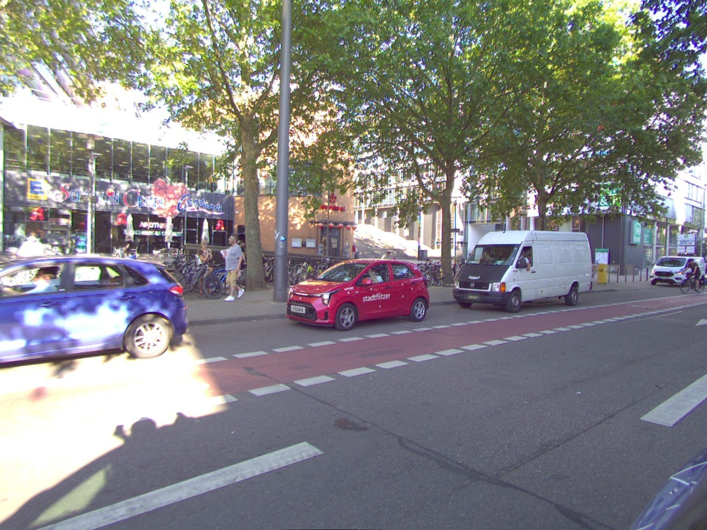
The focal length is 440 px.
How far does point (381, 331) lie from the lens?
888 cm

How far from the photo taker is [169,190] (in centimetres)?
3923

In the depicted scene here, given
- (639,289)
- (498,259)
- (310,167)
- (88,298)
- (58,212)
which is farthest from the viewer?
(58,212)

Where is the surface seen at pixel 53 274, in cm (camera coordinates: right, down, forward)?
(-419, 14, 594)

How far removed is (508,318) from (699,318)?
5512 millimetres

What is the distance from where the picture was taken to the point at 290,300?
373 inches

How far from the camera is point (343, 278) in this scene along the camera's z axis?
952cm

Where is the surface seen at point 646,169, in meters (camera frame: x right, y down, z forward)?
(17.71, -5.59, 27.42)

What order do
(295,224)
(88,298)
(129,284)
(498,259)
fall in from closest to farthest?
(88,298) < (129,284) < (498,259) < (295,224)

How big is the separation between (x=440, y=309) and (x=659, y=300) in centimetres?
1030

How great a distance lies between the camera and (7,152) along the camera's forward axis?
105 feet

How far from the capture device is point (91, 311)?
5794 mm

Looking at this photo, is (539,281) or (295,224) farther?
(295,224)

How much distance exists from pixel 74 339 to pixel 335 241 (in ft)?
128

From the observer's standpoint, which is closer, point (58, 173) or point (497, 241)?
point (497, 241)

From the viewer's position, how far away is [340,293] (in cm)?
904

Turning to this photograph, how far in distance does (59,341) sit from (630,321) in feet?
39.6

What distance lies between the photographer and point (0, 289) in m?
5.57

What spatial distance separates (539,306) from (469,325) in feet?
18.0

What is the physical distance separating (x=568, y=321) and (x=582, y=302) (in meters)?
6.01

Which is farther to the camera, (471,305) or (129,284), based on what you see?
(471,305)

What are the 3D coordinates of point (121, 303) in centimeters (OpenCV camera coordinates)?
(-330, 53, 608)

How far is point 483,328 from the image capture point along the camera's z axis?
31.7 ft
